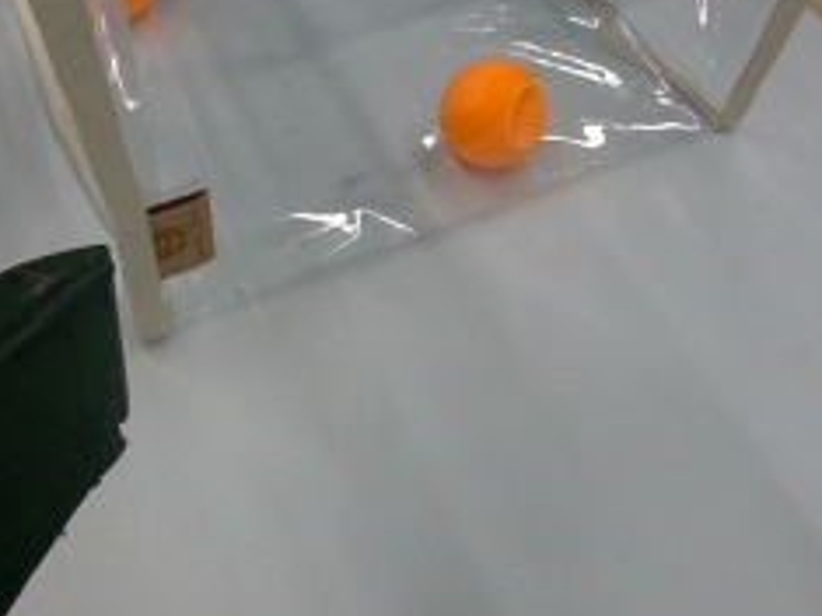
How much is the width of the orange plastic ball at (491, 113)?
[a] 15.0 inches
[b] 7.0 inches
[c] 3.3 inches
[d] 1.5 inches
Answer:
d
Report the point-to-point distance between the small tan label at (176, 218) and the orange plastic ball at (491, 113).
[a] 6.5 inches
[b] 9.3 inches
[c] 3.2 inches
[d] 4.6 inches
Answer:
d
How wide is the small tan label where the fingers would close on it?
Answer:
0.6 inches
